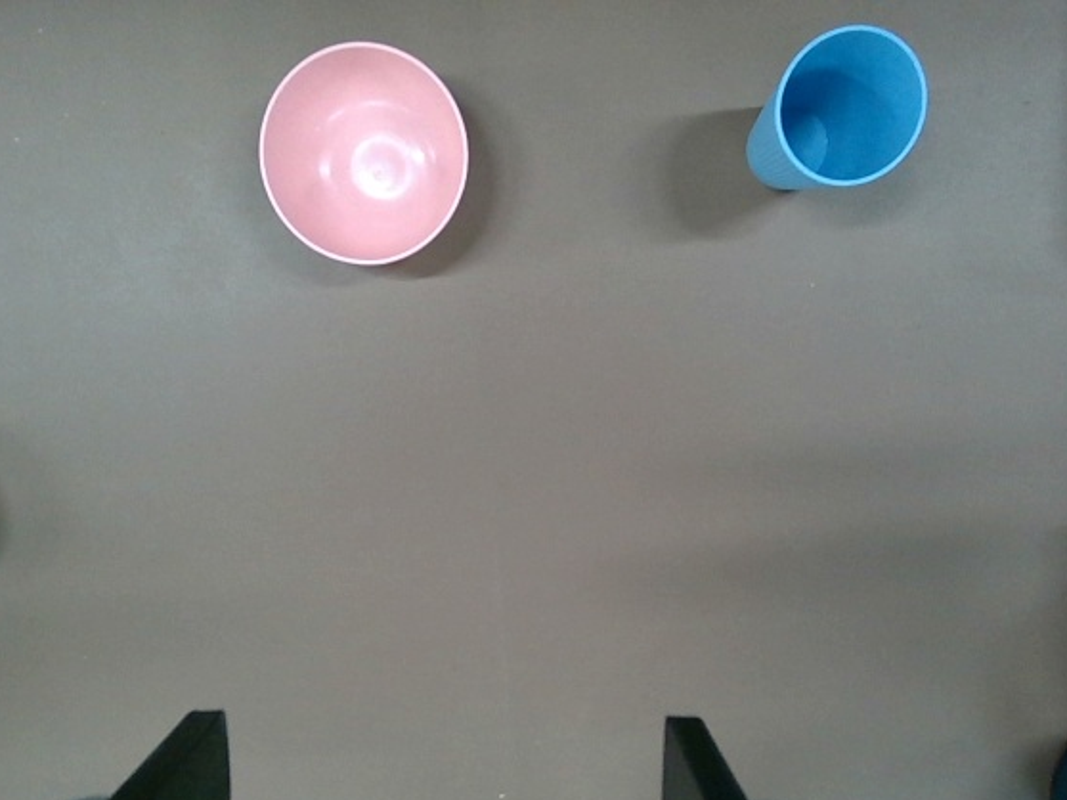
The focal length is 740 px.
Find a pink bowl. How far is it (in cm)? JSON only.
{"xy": [364, 138], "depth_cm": 50.8}
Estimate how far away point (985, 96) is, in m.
0.498
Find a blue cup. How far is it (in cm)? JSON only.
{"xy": [844, 115], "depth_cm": 47.6}
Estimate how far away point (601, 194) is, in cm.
52.1
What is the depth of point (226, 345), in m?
0.554
